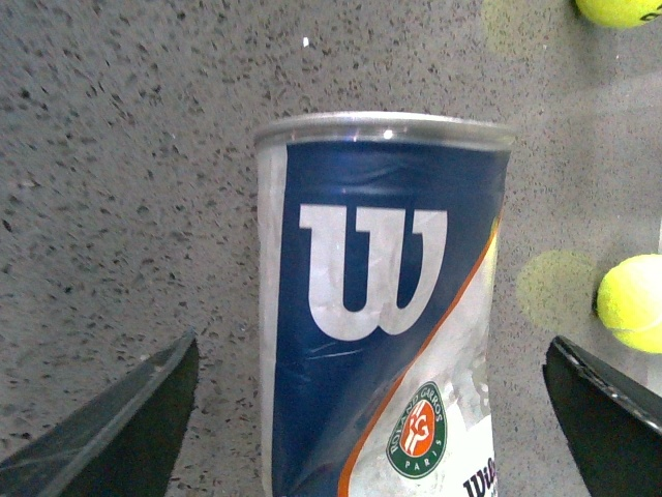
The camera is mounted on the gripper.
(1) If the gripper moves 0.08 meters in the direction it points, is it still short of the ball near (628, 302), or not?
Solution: yes
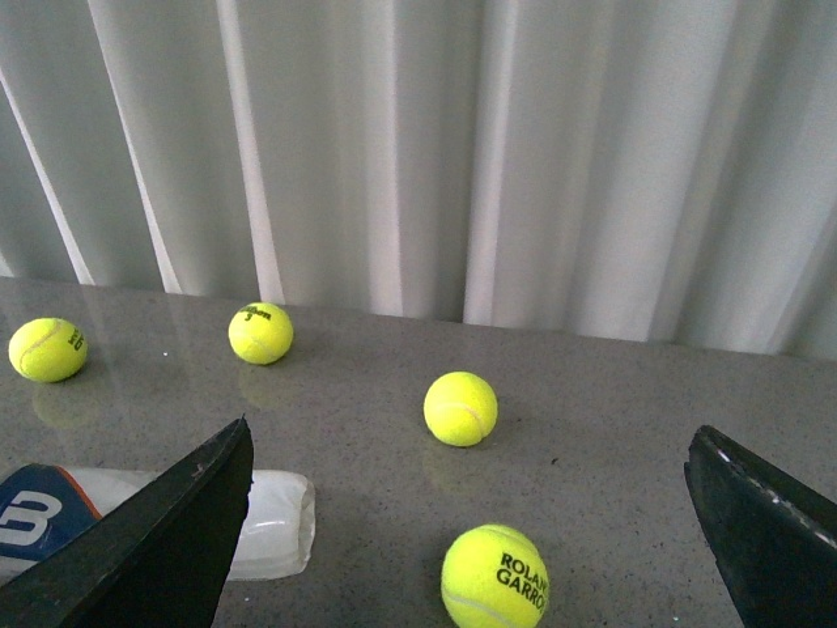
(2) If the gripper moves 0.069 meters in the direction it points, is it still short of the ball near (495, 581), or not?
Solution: yes
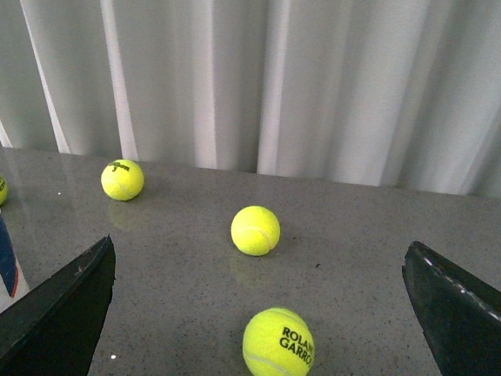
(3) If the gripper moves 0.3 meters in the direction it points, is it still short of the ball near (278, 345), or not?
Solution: no
